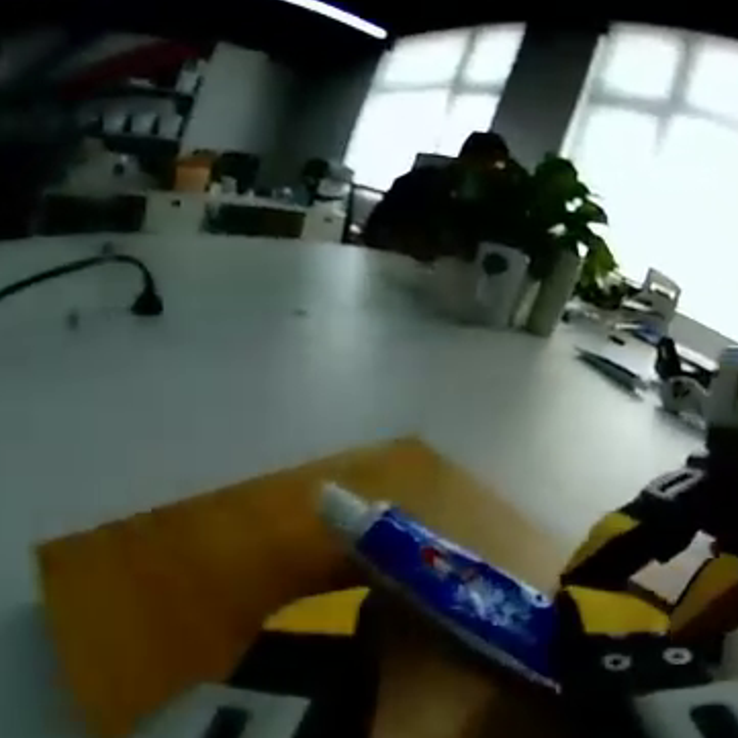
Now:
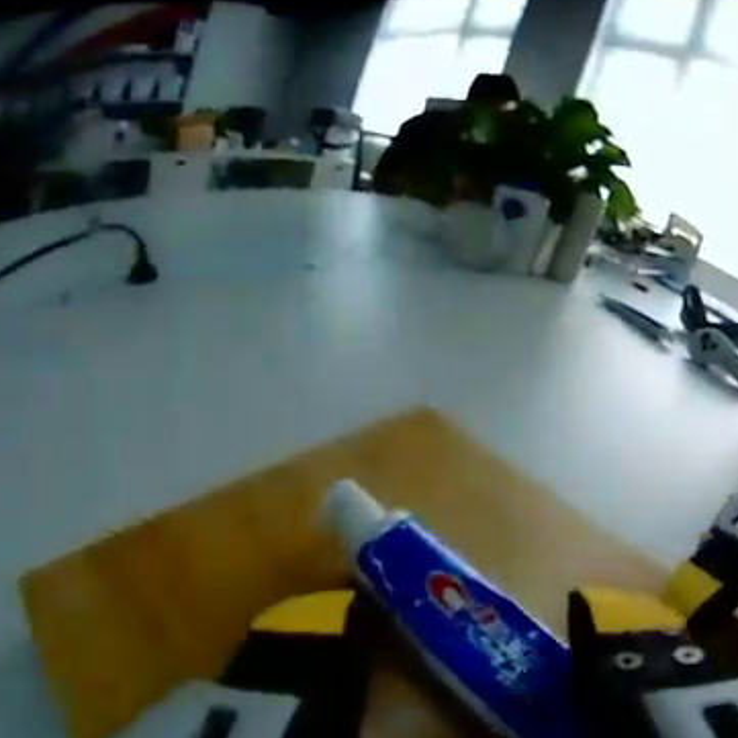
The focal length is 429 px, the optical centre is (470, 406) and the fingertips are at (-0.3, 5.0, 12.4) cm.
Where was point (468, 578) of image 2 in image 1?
[454, 553]
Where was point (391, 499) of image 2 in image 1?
[377, 495]
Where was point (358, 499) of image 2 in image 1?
[351, 496]
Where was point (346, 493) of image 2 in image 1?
[340, 491]
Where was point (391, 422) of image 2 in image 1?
[382, 443]
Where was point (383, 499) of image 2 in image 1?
[371, 495]
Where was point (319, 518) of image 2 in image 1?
[318, 515]
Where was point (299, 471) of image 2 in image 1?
[300, 477]
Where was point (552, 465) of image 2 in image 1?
[529, 489]
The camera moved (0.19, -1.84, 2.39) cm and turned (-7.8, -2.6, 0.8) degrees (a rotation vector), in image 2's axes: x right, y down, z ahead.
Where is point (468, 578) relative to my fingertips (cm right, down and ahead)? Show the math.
Match in image 1: (454, 553)
Lens distortion: small
Corrected for the turn = (454, 553) rotated by (7.8, 2.6, -0.8) degrees = (475, 490)
Parallax in y = 490 - 578 = -88 px
Pixels from centre = 490 - 406 = 84 px
Depth = (focal length × move down - pixels from centre × move ahead) / parallax = (429 × (-1.84) - 84 × 2.39) / (-88) = (-789.36 - 200.76) / (-88) = -990.12 / (-88) = 11.3 cm
Right of the camera ≈ -0.1 cm
Down from the camera ≈ 4.7 cm
From the fingertips = (right, down, depth) - fingertips = (-0.1, 4.7, 11.3) - (-0.3, 5.0, 12.4) = (0.2, -0.3, -1.1) cm
Would the fingertips close on that exact spot? yes
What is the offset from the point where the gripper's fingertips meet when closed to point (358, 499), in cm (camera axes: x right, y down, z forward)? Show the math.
Match in image 1: (351, 496)
Lens distortion: small
Corrected for the turn = (351, 496) rotated by (7.8, 2.6, -0.8) degrees = (375, 437)
Parallax in y = 437 - 499 = -62 px
Pixels from centre = 437 - 406 = 31 px
Depth = (focal length × move down - pixels from centre × move ahead) / parallax = (429 × (-1.84) - 31 × 2.39) / (-62) = (-789.36 - 74.09) / (-62) = -863.45 / (-62) = 13.9 cm
Right of the camera ≈ -3.8 cm
Down from the camera ≈ 3.1 cm
From the fingertips = (right, down, depth) - fingertips = (-3.8, 3.1, 13.9) - (-0.3, 5.0, 12.4) = (-3.5, -1.9, 1.5) cm
Would the fingertips close on that exact spot? no
